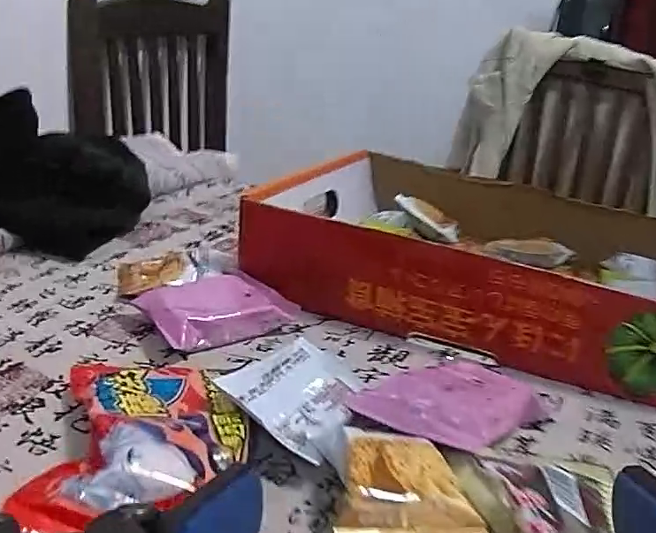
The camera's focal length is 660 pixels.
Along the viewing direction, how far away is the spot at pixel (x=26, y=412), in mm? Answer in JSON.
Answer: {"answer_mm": 316}
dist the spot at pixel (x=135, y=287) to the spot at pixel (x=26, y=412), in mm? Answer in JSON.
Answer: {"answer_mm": 150}
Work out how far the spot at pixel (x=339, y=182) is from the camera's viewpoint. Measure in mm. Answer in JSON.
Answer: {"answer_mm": 584}
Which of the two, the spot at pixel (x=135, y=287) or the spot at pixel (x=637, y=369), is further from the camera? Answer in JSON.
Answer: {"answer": "spot at pixel (x=135, y=287)"}
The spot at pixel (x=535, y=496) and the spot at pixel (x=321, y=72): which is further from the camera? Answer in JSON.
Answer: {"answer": "spot at pixel (x=321, y=72)"}
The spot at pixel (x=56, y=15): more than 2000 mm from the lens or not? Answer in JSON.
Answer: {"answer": false}
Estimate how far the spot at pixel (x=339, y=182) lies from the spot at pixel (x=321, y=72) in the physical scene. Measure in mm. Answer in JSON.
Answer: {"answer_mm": 1284}
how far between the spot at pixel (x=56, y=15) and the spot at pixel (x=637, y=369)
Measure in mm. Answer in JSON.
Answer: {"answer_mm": 952}
